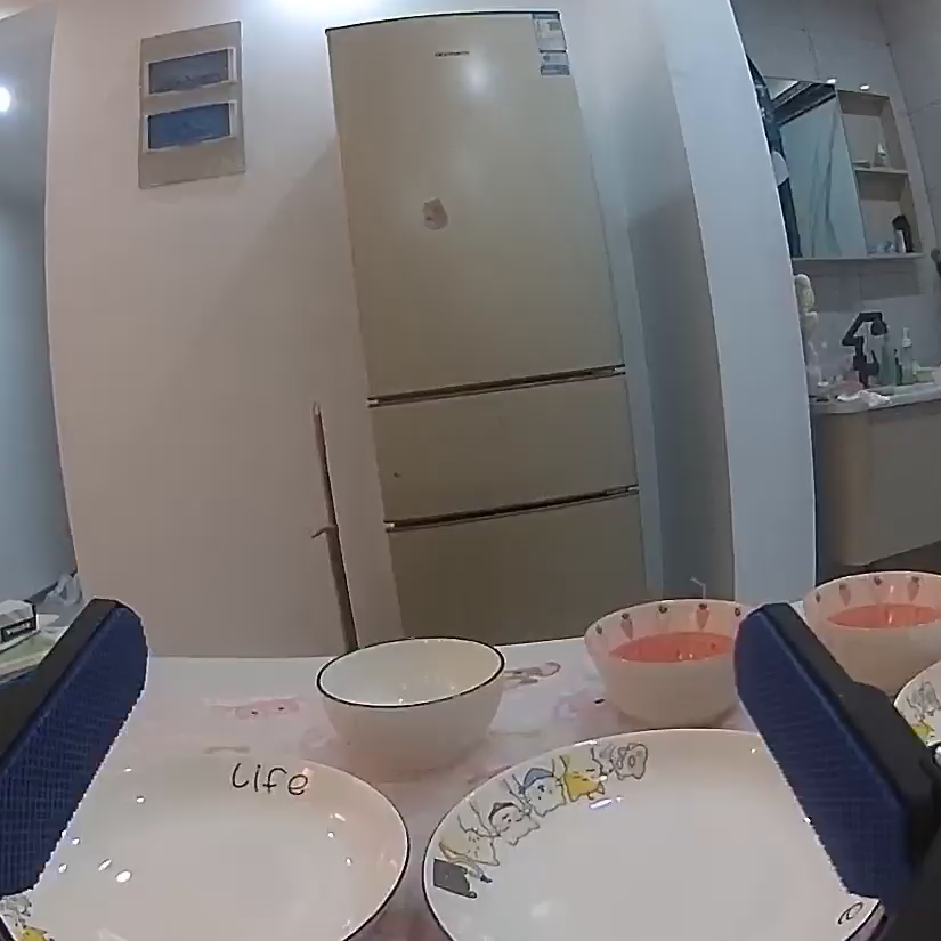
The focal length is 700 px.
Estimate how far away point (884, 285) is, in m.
1.933
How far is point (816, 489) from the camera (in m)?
1.598
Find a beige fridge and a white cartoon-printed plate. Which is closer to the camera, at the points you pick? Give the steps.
Beige fridge: at (492, 343), depth ≈ 136.5 cm
White cartoon-printed plate: at (643, 868), depth ≈ 25.6 cm
Comparison: 25.6 < 136.5
Closer: white cartoon-printed plate
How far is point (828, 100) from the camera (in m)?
1.933
